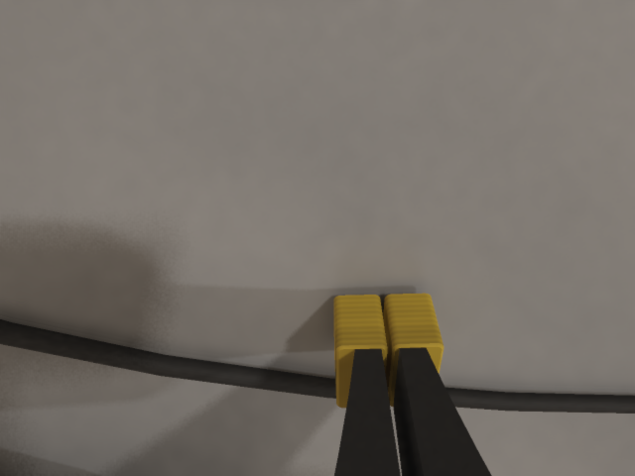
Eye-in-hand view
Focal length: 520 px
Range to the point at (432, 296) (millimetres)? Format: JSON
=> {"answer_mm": 115}
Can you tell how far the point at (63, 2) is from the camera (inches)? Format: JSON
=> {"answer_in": 3}
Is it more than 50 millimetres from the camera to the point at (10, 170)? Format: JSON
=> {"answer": true}
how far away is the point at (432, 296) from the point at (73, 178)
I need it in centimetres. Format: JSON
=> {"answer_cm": 8}
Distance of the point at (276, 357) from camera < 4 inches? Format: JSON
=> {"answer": false}
